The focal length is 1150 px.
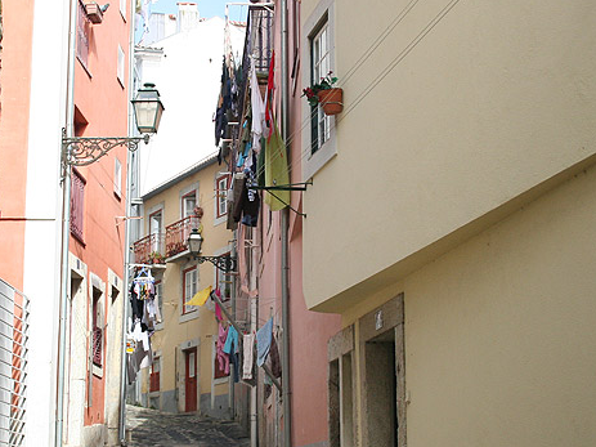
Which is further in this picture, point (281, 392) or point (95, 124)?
point (95, 124)

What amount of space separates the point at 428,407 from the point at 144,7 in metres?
17.6

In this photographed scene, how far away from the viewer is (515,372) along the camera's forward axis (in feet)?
23.2

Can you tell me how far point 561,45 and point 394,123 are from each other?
275 centimetres

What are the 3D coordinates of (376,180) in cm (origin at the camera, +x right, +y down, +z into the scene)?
(62, -34, 918)

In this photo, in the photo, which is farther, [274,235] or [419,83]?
[274,235]

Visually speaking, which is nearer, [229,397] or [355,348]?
[355,348]

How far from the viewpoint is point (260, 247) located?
21500mm

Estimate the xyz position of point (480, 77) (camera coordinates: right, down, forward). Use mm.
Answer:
(1136, -906, 7198)

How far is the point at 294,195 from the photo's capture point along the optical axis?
14.4 m

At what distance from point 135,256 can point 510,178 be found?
3209 cm

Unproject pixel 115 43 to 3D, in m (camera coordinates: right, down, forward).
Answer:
(-3.34, -3.30, 20.82)

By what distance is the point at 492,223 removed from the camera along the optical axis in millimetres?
7430

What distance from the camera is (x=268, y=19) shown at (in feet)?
57.7

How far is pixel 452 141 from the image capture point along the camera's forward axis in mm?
7607

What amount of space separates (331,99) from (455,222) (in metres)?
2.93

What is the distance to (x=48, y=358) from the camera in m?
15.7

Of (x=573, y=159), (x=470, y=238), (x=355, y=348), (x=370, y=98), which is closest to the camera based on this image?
(x=573, y=159)

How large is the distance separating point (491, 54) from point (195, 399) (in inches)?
1157

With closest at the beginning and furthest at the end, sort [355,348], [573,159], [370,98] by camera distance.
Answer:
[573,159] < [370,98] < [355,348]

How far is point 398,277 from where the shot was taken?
9.53 metres

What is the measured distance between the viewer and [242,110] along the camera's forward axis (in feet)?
68.7

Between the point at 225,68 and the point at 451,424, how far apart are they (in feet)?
54.6
